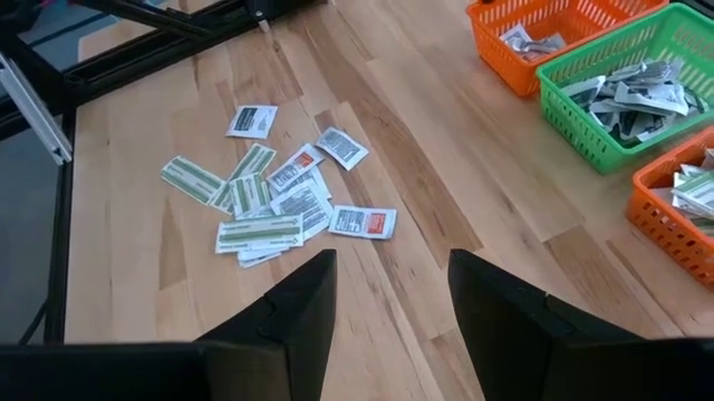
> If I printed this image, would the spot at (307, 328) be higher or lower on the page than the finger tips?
The spot at (307, 328) is lower in the image.
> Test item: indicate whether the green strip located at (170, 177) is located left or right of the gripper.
Should be left.
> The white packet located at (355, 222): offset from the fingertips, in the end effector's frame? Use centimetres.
The fingertips will meet the white packet located at (355, 222) after a gripper-frame move of 1.9 centimetres to the left, 8.7 centimetres down and 22.5 centimetres forward.
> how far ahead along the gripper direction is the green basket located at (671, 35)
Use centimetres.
Roughly 28.0 centimetres ahead of the tips.
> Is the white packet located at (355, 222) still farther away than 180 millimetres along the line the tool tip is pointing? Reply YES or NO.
YES
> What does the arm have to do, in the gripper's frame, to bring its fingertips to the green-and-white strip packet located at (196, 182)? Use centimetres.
The gripper should go 20.3 centimetres to the left, 7.0 centimetres down and 30.0 centimetres forward.
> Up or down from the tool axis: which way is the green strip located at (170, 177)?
In the gripper's own frame, the vertical direction toward the green strip located at (170, 177) is down.
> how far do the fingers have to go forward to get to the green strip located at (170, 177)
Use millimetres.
Close to 313 millimetres.
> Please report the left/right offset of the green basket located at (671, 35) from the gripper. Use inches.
Just about 11.1 inches to the right.
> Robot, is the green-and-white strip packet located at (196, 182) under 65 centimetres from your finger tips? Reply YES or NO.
YES
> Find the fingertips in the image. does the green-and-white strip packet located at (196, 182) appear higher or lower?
The green-and-white strip packet located at (196, 182) is higher in the image.
